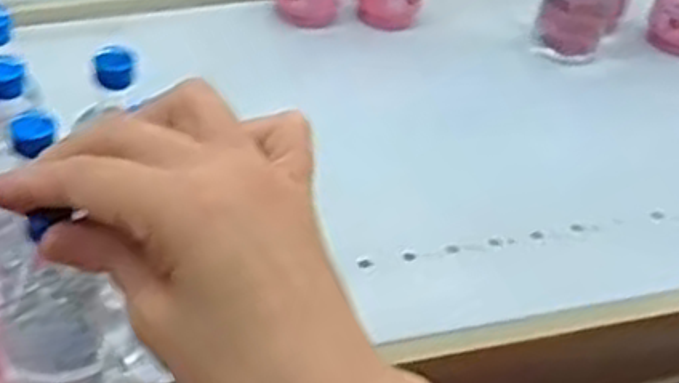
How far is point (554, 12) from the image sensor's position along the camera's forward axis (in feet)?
2.183

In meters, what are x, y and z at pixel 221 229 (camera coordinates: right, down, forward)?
(-0.035, 0.011, 0.321)

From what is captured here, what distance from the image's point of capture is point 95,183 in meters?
0.335

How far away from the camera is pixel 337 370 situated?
32.9 cm

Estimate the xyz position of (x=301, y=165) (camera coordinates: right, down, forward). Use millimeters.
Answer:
(-13, -9, 378)

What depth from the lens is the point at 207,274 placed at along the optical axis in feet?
1.043

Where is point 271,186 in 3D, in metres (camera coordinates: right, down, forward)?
(-0.021, -0.001, 0.337)

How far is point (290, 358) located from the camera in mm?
322

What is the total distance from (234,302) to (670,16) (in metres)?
0.435

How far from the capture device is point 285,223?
33.6 centimetres

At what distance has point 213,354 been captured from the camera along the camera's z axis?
0.318 metres

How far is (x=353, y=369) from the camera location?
33.3cm

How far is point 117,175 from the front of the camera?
33.2 centimetres
